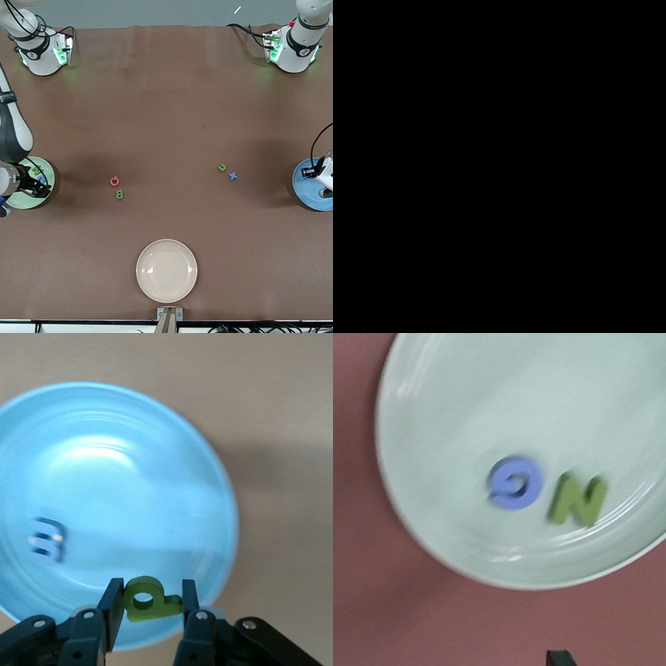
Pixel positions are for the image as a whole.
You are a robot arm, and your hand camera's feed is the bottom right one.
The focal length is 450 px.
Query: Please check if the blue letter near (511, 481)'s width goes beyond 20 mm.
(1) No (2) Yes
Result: (2)
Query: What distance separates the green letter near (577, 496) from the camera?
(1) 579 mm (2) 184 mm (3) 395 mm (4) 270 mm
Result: (4)
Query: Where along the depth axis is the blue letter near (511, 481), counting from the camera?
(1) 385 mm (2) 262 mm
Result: (2)
